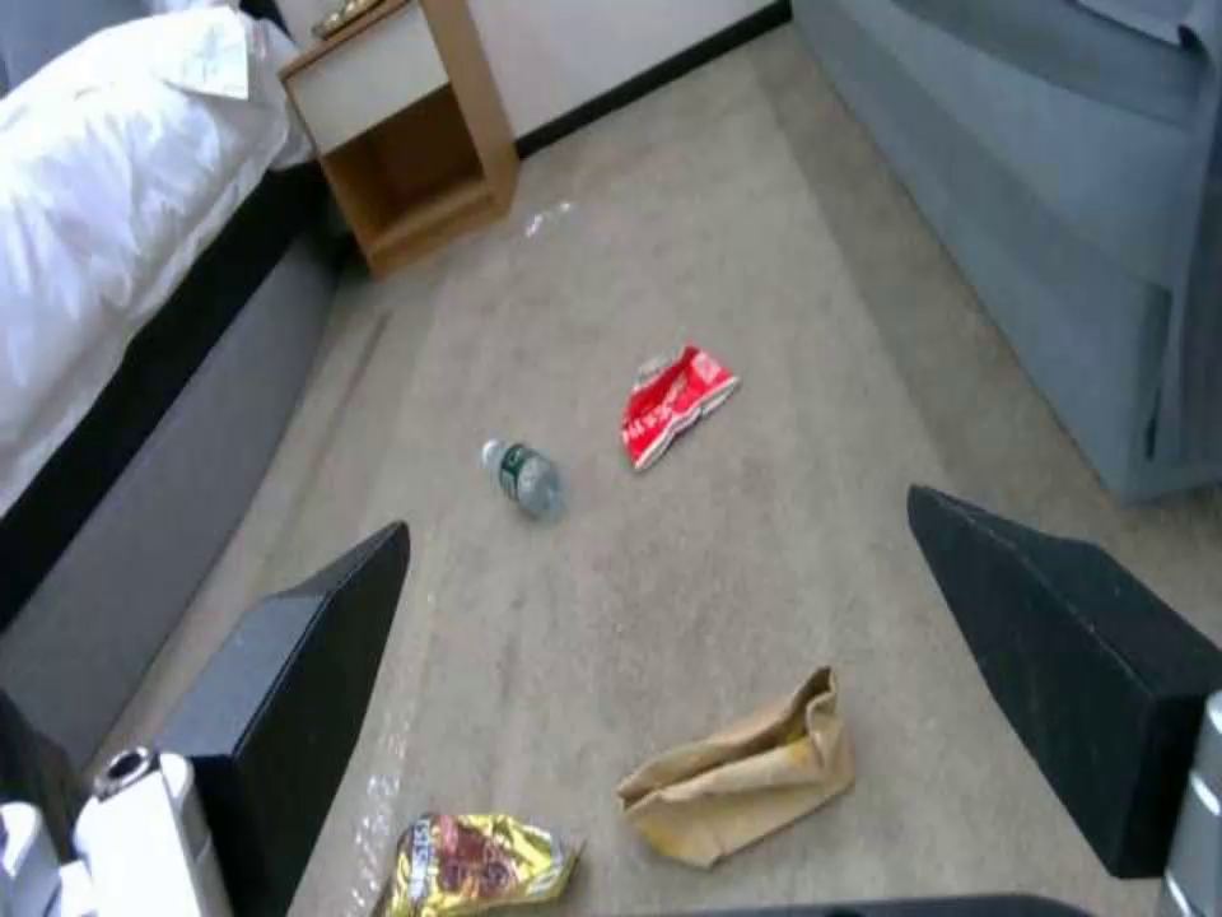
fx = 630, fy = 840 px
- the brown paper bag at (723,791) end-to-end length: 16.6 cm
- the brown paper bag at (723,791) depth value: 47.1 cm
